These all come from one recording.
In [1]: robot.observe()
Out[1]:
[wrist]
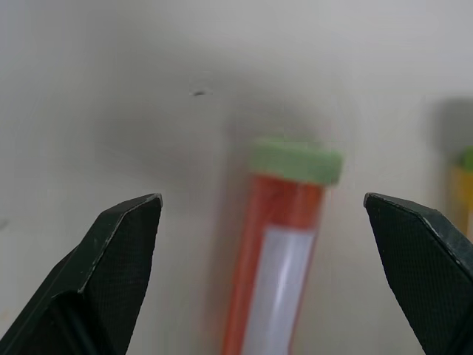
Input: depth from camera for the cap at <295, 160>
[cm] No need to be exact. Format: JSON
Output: {"value_cm": 10}
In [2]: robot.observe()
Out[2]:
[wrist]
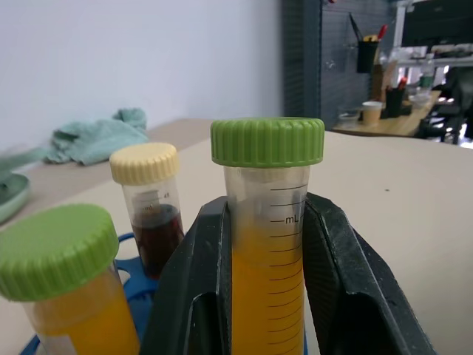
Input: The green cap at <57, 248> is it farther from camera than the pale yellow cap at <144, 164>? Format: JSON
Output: {"value": false}
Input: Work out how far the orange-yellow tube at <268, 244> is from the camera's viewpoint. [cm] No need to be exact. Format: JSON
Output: {"value_cm": 8}
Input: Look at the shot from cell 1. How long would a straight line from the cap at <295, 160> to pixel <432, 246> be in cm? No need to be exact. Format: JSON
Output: {"value_cm": 5}
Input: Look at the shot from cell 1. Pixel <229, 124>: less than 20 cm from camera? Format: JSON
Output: {"value": true}
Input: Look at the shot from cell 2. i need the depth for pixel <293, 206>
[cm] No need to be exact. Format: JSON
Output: {"value_cm": 8}
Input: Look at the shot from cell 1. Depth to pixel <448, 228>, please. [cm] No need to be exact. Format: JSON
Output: {"value_cm": 7}
